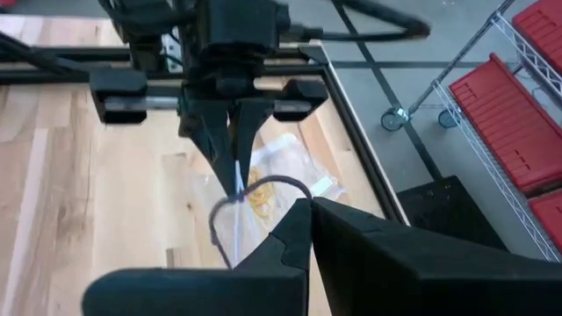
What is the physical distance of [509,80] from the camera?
1128 millimetres

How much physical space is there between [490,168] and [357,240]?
1.339 meters

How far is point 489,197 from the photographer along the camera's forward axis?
1528 millimetres

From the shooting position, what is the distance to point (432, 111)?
181.9 centimetres

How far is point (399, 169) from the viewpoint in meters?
1.500

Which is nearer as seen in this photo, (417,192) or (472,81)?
(417,192)

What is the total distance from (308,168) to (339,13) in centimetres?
209.3

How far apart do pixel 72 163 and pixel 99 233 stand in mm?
126

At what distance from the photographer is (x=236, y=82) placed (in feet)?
0.740

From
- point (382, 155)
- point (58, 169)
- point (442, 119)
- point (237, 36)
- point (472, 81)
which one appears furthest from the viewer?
point (442, 119)

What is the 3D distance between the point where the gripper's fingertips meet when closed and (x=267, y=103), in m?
0.140

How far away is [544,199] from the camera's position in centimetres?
99.9

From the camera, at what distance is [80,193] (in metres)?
0.409

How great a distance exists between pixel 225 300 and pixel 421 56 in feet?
8.190

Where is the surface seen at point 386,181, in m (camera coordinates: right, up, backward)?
(0.191, -0.039, -0.520)

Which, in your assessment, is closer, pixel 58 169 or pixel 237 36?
pixel 237 36

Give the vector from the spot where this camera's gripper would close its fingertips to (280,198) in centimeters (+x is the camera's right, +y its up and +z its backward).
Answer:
(-1.4, -4.6, -36.4)

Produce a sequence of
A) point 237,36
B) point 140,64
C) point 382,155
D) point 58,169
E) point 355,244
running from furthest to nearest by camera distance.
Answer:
point 382,155, point 140,64, point 58,169, point 237,36, point 355,244

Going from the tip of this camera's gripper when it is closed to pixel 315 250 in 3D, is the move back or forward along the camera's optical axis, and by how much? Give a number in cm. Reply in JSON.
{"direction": "back", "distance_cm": 2.4}

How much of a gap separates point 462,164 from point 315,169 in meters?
1.474

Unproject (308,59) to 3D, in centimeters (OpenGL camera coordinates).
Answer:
(6.1, 23.2, -65.4)

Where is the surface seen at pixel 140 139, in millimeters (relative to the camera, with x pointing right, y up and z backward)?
(-239, 35, -475)

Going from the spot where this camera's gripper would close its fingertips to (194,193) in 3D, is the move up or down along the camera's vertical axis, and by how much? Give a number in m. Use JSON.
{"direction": "down", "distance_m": 0.035}

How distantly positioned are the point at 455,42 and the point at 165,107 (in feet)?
9.280

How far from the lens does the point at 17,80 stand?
0.471m

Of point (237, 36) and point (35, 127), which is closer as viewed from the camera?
point (237, 36)

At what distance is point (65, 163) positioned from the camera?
1.399 feet
